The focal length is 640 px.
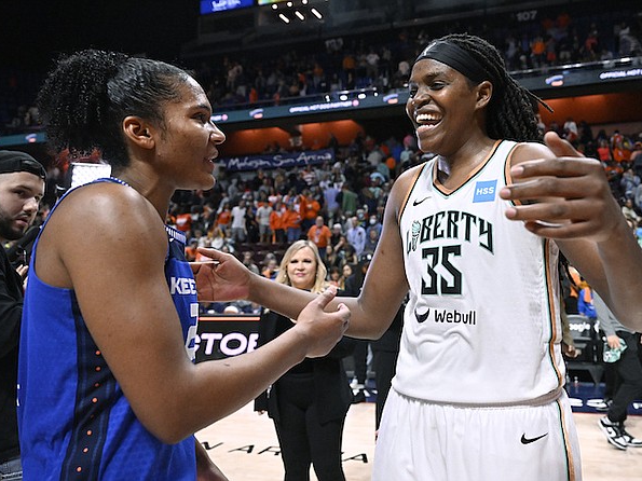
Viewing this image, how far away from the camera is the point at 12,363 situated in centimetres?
241

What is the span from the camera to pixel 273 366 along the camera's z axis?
1.36 meters

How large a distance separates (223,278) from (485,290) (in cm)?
84

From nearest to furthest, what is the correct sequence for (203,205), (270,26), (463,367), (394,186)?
(463,367)
(394,186)
(203,205)
(270,26)

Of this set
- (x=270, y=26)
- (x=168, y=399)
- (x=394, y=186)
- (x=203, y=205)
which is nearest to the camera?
(x=168, y=399)

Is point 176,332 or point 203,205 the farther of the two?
point 203,205

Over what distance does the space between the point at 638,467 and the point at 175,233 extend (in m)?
4.73

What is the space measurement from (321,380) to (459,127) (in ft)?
7.48

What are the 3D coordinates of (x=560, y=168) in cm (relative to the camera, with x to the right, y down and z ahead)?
(45, -14, 119)

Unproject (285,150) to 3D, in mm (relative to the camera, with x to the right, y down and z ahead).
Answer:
(-1222, -3096, 21926)

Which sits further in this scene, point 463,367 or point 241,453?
point 241,453

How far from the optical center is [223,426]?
259 inches

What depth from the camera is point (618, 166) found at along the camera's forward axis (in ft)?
46.9

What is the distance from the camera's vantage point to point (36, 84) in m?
24.0

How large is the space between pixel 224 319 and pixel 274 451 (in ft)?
8.67

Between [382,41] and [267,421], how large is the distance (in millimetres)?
16853

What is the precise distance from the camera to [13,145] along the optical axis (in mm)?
21102

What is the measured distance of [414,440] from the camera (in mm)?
1838

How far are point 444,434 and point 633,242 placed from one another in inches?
29.1

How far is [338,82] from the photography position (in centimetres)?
2029

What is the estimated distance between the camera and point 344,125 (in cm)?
2193

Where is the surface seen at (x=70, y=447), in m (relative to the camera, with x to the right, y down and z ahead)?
(-0.50, 0.41, 1.28)
